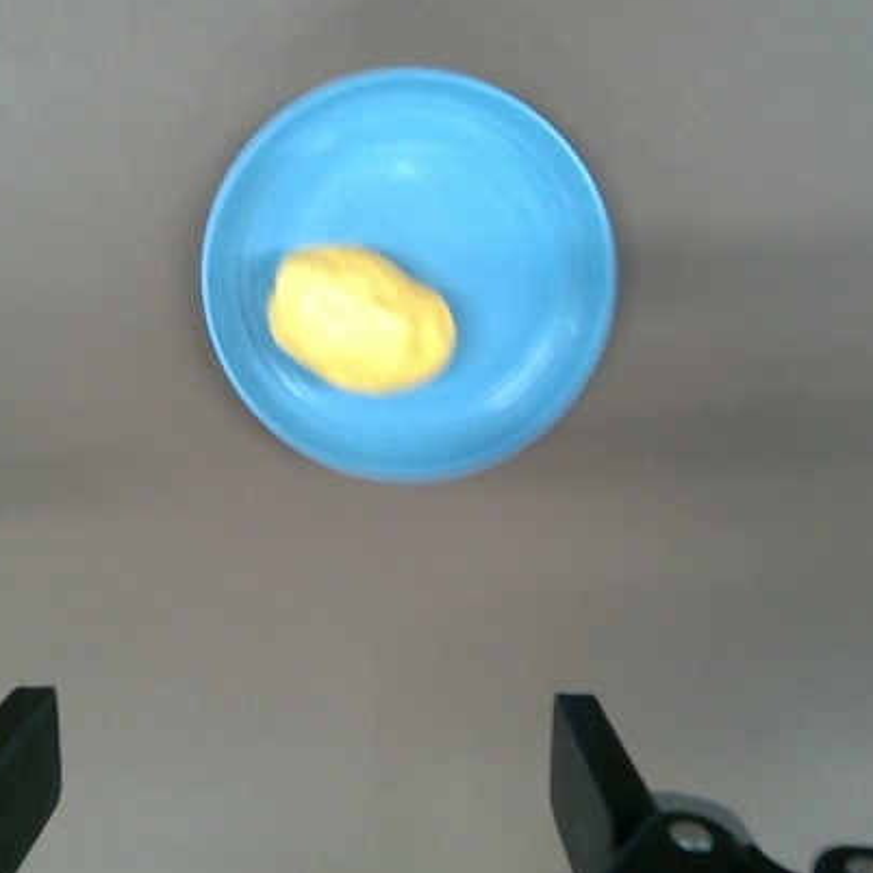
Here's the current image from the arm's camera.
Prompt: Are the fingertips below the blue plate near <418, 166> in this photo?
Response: yes

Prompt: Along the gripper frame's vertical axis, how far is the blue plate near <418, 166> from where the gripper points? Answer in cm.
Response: 14.5 centimeters up

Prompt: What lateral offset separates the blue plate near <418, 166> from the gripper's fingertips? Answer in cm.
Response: 3.7 centimeters to the right

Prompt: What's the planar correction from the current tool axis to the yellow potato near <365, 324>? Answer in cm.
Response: 1.2 centimeters to the right / 6.9 centimeters up

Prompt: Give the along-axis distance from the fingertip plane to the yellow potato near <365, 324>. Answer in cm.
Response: ~22.7 centimeters

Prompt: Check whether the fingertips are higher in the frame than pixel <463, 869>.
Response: yes

